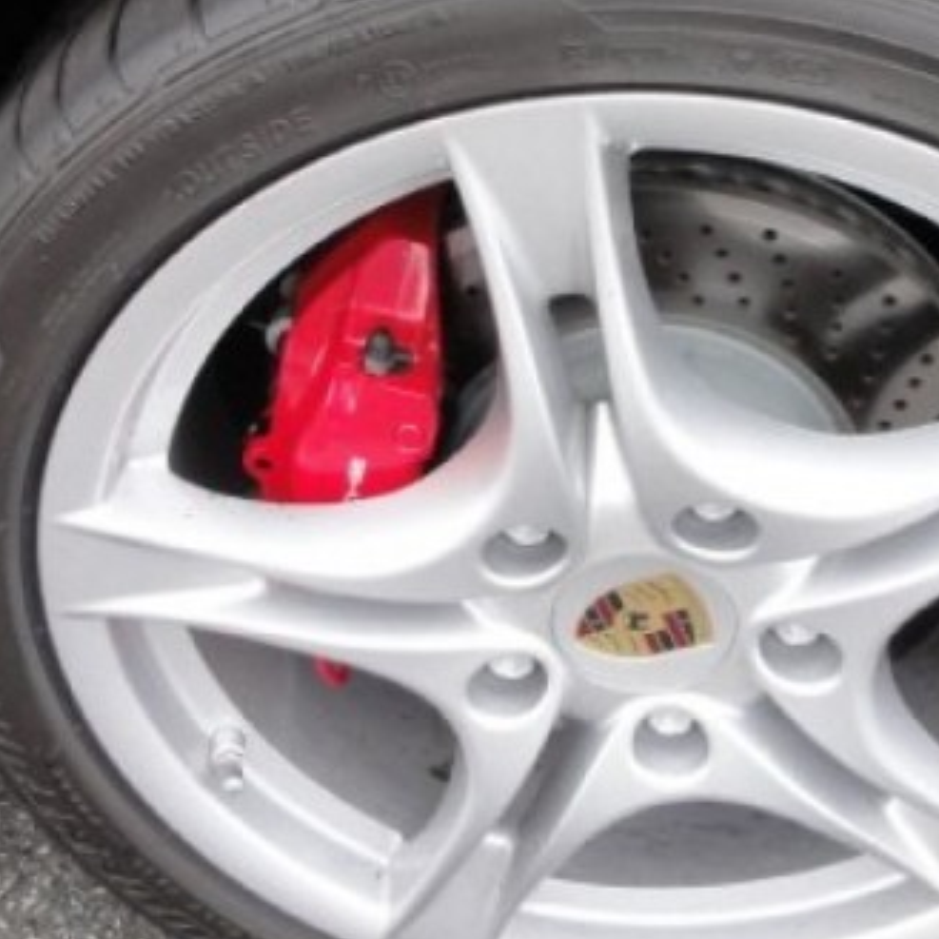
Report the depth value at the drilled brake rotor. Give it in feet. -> 4.7 ft
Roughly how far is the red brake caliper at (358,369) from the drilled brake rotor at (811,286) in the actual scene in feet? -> 0.7 ft
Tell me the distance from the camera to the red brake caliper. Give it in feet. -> 4.7 ft
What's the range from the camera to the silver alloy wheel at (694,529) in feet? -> 4.5 ft
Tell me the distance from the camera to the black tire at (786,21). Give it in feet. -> 4.1 ft
